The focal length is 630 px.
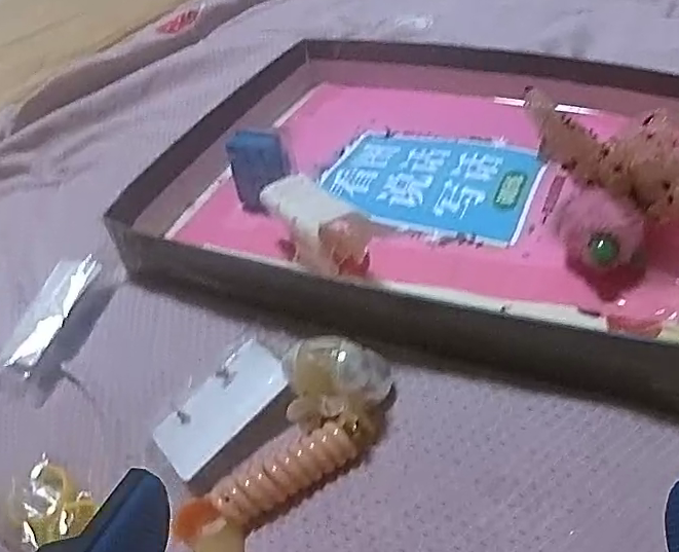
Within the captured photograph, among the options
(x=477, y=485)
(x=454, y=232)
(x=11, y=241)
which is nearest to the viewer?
(x=477, y=485)

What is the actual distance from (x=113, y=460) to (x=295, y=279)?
0.116 m

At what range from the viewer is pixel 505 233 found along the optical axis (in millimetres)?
315

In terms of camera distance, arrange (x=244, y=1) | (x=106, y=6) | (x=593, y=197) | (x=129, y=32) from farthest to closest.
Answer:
(x=106, y=6), (x=129, y=32), (x=244, y=1), (x=593, y=197)

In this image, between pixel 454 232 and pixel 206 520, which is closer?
pixel 206 520

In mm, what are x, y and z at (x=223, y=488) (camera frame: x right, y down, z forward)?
(-46, 80, 229)

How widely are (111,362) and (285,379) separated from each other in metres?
0.113

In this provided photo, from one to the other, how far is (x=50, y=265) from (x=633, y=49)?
0.447 metres

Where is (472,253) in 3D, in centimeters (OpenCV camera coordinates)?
(6.6, -1.1, 30.9)

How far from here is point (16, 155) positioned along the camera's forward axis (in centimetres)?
48.8

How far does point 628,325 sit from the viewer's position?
257 millimetres

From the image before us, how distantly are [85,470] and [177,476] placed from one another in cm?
4.9

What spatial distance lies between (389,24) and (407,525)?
0.432 metres

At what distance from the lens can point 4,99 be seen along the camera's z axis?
665 millimetres

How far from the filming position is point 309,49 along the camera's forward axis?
1.523 feet

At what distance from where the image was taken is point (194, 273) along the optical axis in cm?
31.3

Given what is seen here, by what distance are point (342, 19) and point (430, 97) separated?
166 mm

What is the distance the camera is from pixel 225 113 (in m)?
0.409

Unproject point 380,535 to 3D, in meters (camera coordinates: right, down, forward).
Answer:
(0.013, 0.093, 0.214)

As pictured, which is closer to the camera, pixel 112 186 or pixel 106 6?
pixel 112 186

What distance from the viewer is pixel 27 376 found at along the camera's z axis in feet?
1.014

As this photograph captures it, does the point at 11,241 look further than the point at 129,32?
No

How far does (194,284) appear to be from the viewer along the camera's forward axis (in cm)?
32.9
